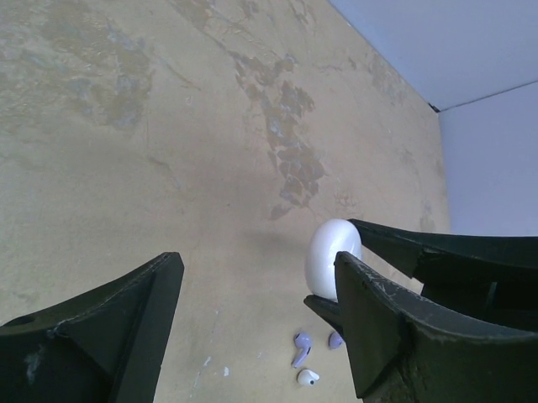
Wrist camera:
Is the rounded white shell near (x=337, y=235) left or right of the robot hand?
right
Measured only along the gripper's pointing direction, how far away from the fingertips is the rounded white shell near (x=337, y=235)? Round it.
0.03 m
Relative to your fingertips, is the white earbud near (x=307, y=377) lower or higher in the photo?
lower
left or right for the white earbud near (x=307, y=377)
right
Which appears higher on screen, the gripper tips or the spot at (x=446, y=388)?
the gripper tips
